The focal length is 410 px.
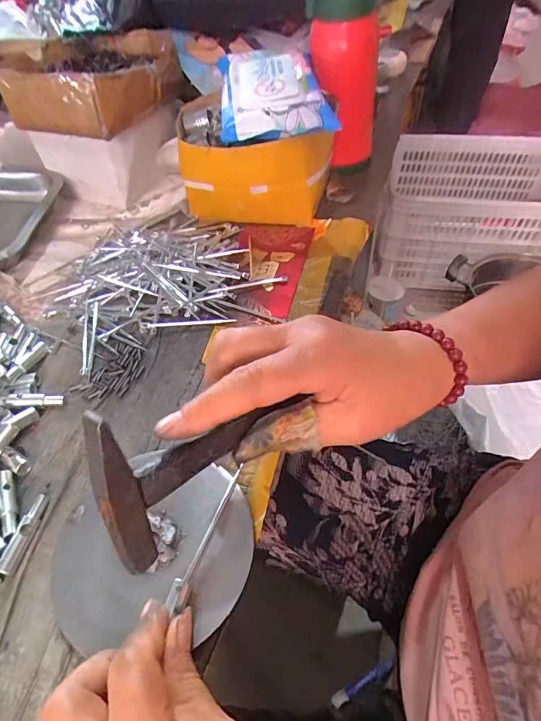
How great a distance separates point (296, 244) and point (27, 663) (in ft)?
1.36

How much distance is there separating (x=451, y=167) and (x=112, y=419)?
5.426 feet

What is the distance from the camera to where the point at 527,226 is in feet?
3.82

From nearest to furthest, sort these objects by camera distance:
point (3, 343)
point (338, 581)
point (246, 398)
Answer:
point (246, 398) → point (3, 343) → point (338, 581)

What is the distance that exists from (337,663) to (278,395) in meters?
0.69

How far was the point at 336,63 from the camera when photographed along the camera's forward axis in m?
0.49

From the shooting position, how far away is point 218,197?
1.573 ft

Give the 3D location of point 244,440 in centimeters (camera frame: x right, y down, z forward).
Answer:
(-1.4, 4.3, 22.4)

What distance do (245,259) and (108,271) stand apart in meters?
0.15

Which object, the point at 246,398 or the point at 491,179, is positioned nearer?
the point at 246,398

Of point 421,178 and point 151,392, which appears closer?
point 151,392

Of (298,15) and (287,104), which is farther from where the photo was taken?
(298,15)

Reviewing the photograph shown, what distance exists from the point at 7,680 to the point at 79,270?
1.184 ft

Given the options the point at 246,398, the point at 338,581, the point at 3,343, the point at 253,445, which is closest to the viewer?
the point at 246,398

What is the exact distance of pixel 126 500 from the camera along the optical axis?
17.9cm

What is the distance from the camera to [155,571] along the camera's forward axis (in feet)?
0.84

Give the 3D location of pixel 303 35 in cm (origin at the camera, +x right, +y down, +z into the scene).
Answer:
(4.9, -47.7, 60.9)

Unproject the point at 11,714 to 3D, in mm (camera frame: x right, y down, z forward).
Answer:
(-140, 191, 224)

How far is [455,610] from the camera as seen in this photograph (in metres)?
0.31

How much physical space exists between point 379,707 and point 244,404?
1.184 feet

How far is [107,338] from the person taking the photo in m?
0.39

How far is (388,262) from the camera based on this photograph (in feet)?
4.20

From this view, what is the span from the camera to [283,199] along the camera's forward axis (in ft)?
1.52
